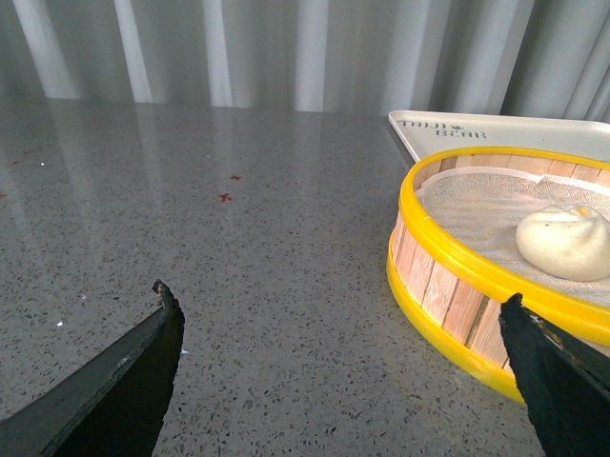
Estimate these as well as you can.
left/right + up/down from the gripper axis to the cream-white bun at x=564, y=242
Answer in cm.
Aligning the claw with the cream-white bun at x=564, y=242 in the gripper's own frame takes 15.4 cm right and 5.3 cm down.
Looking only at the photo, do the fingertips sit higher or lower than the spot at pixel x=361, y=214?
In the photo, the fingertips appear lower than the spot at pixel x=361, y=214.
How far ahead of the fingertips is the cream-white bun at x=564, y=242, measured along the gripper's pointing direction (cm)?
The remaining forward travel before the fingers are even with the cream-white bun at x=564, y=242 is 12.4 cm.
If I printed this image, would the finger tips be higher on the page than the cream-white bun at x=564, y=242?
No.
